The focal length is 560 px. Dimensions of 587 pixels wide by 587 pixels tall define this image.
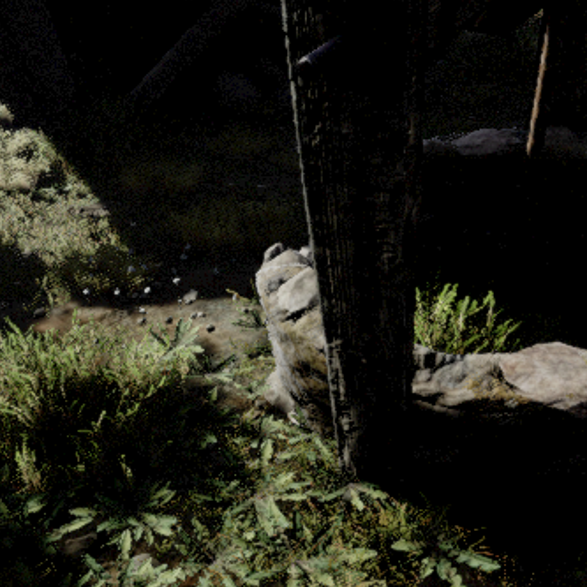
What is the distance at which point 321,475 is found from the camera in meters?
2.23

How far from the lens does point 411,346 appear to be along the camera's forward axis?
1.69 m

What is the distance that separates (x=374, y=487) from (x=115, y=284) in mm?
2409

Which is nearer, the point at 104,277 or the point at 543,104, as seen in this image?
the point at 543,104

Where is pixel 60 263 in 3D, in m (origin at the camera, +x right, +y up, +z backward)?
(-1.64, 0.20, -3.86)

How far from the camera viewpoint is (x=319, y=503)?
216 cm

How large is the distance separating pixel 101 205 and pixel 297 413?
12.3ft

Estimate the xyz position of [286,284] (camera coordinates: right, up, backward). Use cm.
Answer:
(-4, 3, -234)

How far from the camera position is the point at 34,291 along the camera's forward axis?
3.83m

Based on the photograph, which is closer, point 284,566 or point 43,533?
point 284,566

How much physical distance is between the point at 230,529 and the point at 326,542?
14.0 inches

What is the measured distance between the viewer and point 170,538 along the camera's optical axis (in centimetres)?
198

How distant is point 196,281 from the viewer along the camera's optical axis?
4026 mm

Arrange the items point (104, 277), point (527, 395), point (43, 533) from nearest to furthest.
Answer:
point (527, 395), point (43, 533), point (104, 277)

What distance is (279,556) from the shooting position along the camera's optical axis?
6.11ft

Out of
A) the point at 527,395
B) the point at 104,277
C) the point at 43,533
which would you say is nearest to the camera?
the point at 527,395

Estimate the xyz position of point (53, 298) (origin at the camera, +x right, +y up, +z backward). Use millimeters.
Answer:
(-1652, -42, -3740)

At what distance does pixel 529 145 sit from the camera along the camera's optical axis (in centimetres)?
220

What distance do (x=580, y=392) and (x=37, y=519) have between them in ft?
6.44

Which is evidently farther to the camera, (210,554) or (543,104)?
(543,104)

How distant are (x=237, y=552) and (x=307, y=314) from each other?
0.91 m

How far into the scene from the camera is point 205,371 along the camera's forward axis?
2.95 m

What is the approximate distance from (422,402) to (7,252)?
339 centimetres
